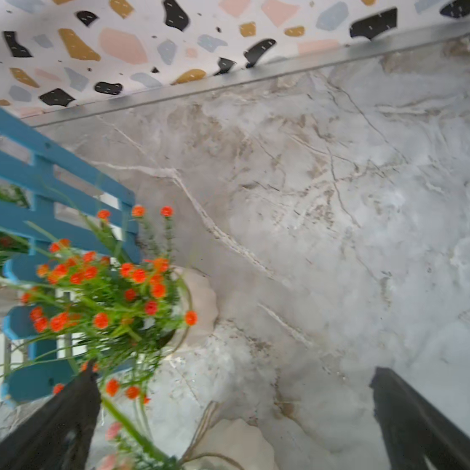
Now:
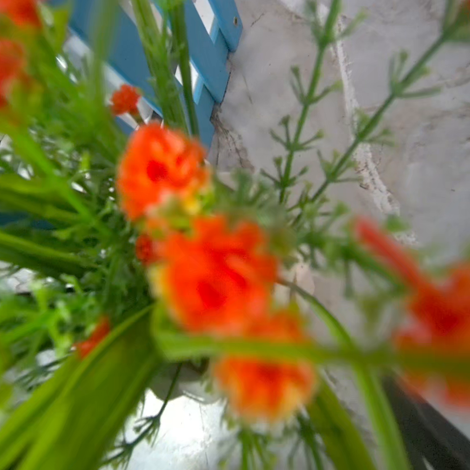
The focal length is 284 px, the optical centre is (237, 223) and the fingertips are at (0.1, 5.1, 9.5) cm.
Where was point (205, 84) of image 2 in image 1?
[125, 230]
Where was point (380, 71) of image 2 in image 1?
[202, 186]
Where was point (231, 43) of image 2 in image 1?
[130, 203]
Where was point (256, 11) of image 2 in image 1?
[137, 182]
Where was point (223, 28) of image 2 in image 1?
[123, 200]
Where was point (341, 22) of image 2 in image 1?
[177, 172]
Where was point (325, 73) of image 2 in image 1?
[180, 197]
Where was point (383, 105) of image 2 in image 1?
[209, 199]
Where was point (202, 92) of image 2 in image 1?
[125, 234]
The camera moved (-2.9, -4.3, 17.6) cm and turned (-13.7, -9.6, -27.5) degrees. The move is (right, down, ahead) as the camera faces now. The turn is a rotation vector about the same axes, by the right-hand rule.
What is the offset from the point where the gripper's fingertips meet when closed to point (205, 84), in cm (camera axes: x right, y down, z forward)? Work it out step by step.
Match in image 1: (125, 230)
Lens distortion: small, but non-square pixels can throw off triangulation
Depth ≈ 18.5 cm
Right of the camera ≈ -2.1 cm
Down from the camera ≈ -8.5 cm
From the fingertips = (right, down, depth) - fingertips = (-2.1, -8.5, 18.5) - (0.1, 5.1, 9.5) = (-2.2, -13.6, 9.0) cm
Between the fingers? no
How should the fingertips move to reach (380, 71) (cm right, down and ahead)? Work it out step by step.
Match in image 1: (202, 186)
Lens distortion: small
With the camera's turn undone = (202, 186) rotated by (13.7, 9.6, 27.5) degrees = (287, 114)
Shift in x = 287 - 380 = -93 px
Pixels from centre = 287 - 237 = 50 px
Depth = (focal length * move right - pixels from centre * move ahead) / shift = (284 * (-2.9) - 50 * 17.6) / (-93) = (-823.6 - 880) / (-93) = -1703.6 / (-93) = 18.3 cm
Right of the camera ≈ 9.3 cm
Down from the camera ≈ -9.2 cm
From the fingertips = (right, down, depth) - fingertips = (9.3, -9.2, 18.3) - (0.1, 5.1, 9.5) = (9.2, -14.3, 8.8) cm
Between the fingers? no
